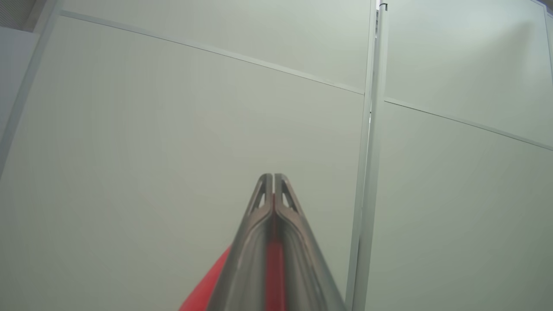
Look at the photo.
The real-world distance between the spot at pixel (x=63, y=25) and the pale wall panel @ (x=173, y=130) is approximately 0.408 m.
The depth of the spot at pixel (x=367, y=229) exceeds that of the spot at pixel (x=42, y=245) by 0.225 m.
The camera sees the pale wall panel @ (x=173, y=130) at a depth of 0.570 m.
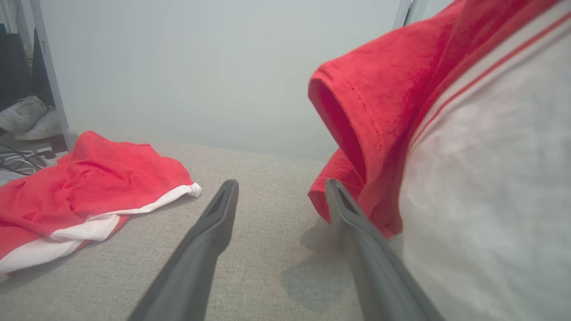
The real-world distance between the spot at pixel (x=204, y=201) and the cushion @ (x=267, y=249) is approximately 0.110 m.
The depth of the spot at pixel (x=211, y=29) exceeds that of the cushion @ (x=267, y=249) by 0.343 m.
The camera sees the spot at pixel (x=289, y=128) at a depth of 0.724 m.
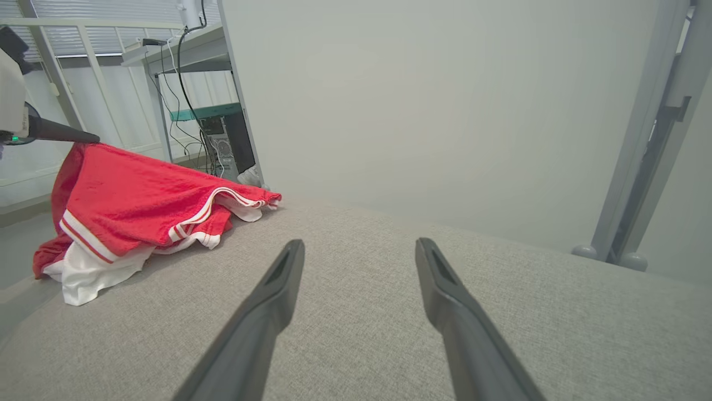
The real-world distance between the spot at pixel (x=597, y=180) and the garment @ (x=133, y=205) is approximately 0.672 m.
The depth of the spot at pixel (x=622, y=231) exceeds that of the garment @ (x=133, y=205) by 0.162 m.
The camera sees the spot at pixel (x=597, y=180) at a depth of 0.451 m.
